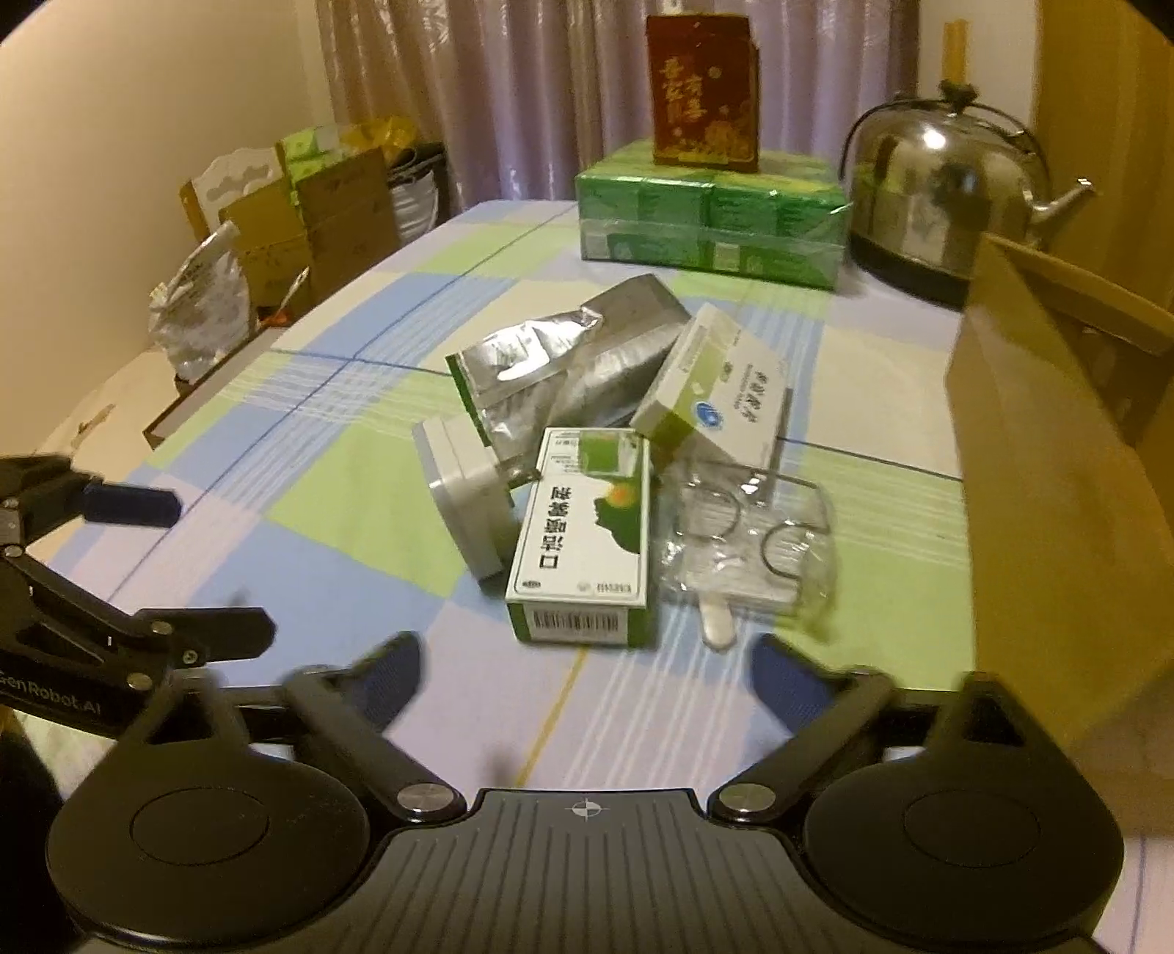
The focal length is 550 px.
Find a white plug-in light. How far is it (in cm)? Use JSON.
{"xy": [470, 499], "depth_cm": 21.9}
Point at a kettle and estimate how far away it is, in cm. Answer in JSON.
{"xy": [932, 191], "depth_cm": 40.0}
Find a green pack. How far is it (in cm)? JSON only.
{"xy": [705, 213], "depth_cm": 45.1}
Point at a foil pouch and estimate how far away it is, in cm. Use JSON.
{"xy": [588, 359], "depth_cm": 31.0}
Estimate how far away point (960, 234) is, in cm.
40.9
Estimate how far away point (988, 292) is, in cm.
25.5
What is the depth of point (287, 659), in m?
0.23
